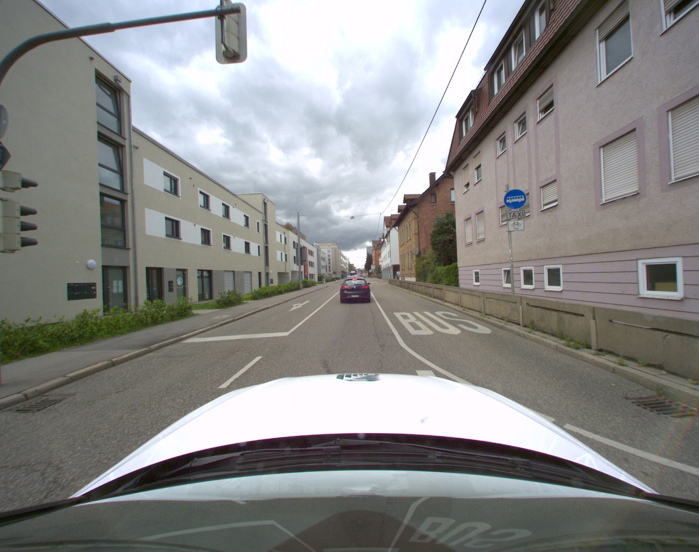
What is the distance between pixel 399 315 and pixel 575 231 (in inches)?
227

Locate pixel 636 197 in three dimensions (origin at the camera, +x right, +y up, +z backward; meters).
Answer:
(6.03, 1.63, -5.60)

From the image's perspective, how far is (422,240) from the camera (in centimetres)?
2773

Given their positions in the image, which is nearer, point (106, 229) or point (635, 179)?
point (635, 179)

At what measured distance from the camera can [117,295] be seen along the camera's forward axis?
13532mm

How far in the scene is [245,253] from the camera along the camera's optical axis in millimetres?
27668

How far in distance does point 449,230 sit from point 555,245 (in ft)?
44.6

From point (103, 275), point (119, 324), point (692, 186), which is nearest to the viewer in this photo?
point (692, 186)

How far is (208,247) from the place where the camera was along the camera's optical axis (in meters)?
21.0

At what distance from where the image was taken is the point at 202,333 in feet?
27.1

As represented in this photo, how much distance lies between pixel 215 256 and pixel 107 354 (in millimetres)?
17544

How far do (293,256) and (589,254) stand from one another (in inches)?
1731

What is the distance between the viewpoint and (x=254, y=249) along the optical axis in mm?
30293

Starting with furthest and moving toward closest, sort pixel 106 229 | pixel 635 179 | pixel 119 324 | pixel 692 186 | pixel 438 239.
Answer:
pixel 438 239 → pixel 106 229 → pixel 119 324 → pixel 635 179 → pixel 692 186

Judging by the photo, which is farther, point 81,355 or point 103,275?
point 103,275

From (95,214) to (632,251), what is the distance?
1922 centimetres

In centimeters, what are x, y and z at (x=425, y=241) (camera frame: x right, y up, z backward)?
(753, 347, -2773)

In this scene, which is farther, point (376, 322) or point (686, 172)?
point (376, 322)

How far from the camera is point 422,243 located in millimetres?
27725

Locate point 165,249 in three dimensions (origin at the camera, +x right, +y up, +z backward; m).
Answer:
(-11.73, 1.53, -16.22)

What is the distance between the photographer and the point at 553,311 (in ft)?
18.9

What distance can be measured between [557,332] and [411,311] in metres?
5.53

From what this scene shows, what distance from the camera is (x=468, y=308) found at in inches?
408
